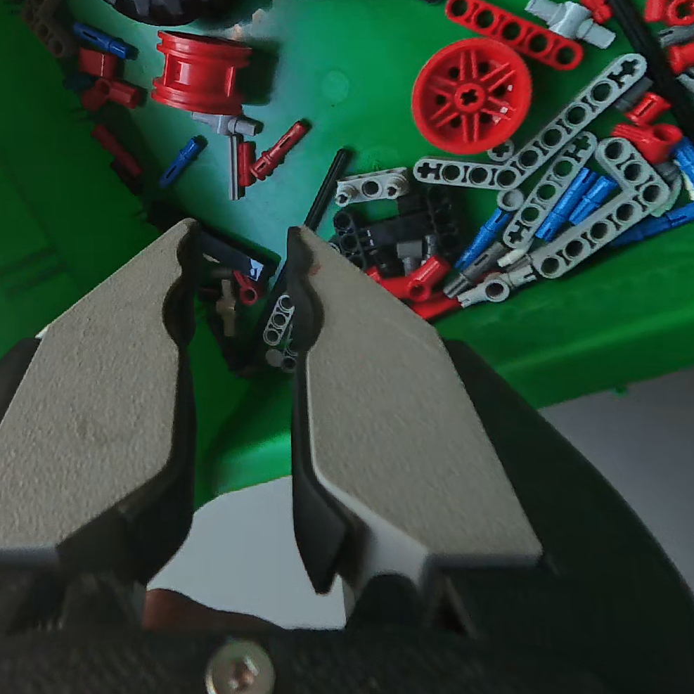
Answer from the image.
1. How far is the spot at 582,219 away from the spot at 622,354? Use centimeters. Round it.
5 cm.
2. Say the depth of the spot at 643,8. Use centimeters. Round it.
16 cm.
3. Tell me how much more distant the spot at 582,219 is than the spot at 681,1. Use centimeters. Round it.
3 cm.
4. Work out how far the spot at 13,459 is from the camera's viewpoint. Use centimeters. Round it.
7 cm.
5. What's the range from the camera to the spot at 152,60? Use centimeters. Round it.
19 cm.
6. From the spot at 681,1, how far is the spot at 242,3? Use centimeters. Round it.
12 cm.
